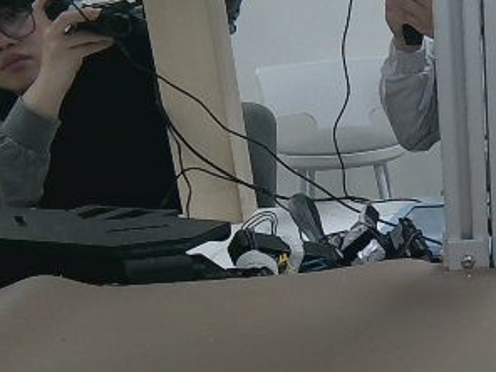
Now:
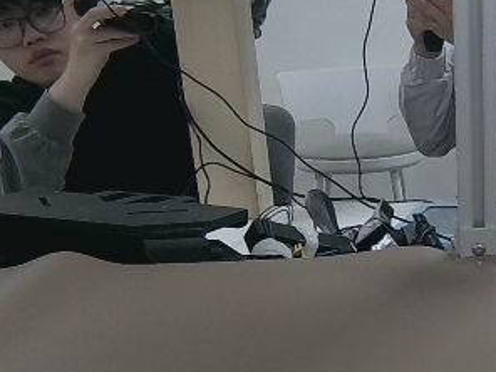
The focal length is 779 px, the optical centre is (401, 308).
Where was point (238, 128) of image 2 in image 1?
[218, 132]
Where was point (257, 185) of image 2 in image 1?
[239, 188]
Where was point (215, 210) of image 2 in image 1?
[196, 224]
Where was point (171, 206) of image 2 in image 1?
[151, 222]
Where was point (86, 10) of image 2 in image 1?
[57, 14]
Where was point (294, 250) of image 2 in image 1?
[279, 261]
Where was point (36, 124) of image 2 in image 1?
[10, 133]
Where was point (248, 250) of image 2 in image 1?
[232, 263]
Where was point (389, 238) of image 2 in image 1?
[375, 244]
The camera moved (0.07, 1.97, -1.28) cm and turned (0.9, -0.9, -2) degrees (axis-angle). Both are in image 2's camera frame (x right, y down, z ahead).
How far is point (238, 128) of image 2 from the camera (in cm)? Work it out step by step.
Same point in image 1: (218, 132)
Lens distortion: small
With the camera's turn undone = (218, 132) rotated by (-0.9, 0.9, 2) degrees = (237, 139)
Parallax in y = 139 - 128 = 11 px
Pixels from centre = 139 - 308 = -169 px
Depth = (focal length * move down - pixels from centre * move ahead) / parallax = (779 * 1.97 - (-169) * (-1.28)) / 11 = (1534.63 - 216.32) / 11 = 1318.31 / 11 = 119.8 cm
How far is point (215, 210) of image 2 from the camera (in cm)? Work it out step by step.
Same point in image 1: (196, 224)
Lens distortion: small
With the camera's turn undone = (196, 224) rotated by (-0.9, 0.9, 2) degrees = (212, 230)
Parallax in y = 230 - 210 = 20 px
Pixels from centre = 230 - 308 = -78 px
Depth = (focal length * move down - pixels from centre * move ahead) / parallax = (779 * 1.97 - (-78) * (-1.28)) / 20 = (1534.63 - 99.84) / 20 = 1434.79 / 20 = 71.7 cm
